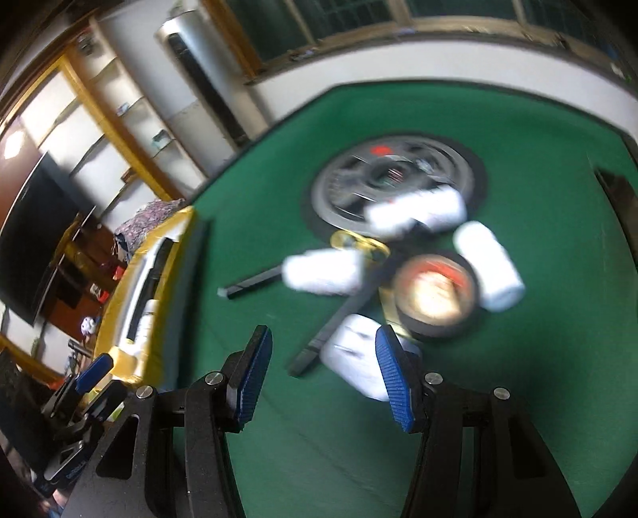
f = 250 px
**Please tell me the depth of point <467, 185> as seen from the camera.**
The camera is 20.8 centimeters from point <467, 185>.

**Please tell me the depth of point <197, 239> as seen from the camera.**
The camera is 32.6 centimeters from point <197, 239>.

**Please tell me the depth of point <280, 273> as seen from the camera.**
The camera is 23.3 centimeters from point <280, 273>.

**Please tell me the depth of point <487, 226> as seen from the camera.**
The camera is 17.6 centimeters from point <487, 226>.

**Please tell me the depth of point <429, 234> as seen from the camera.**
The camera is 19.4 centimeters from point <429, 234>.

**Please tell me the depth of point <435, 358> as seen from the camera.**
The camera is 14.2 centimeters from point <435, 358>.

